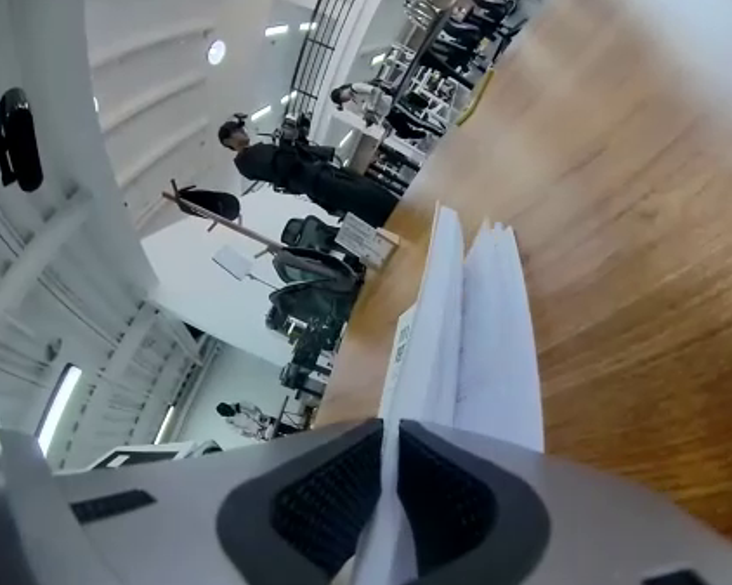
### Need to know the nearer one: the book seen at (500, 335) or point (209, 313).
the book seen at (500, 335)

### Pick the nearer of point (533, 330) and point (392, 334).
point (533, 330)

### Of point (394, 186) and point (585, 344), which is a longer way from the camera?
point (394, 186)

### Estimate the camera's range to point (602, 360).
8.4 cm

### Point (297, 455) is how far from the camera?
7.1 cm

